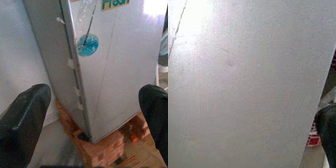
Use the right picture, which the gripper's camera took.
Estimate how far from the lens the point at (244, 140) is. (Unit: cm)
64.1 cm.
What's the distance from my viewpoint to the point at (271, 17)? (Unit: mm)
510 mm.
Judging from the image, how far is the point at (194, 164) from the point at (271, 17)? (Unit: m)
0.380 m.
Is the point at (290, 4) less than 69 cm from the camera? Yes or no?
Yes.
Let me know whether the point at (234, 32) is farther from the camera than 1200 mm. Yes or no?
No.
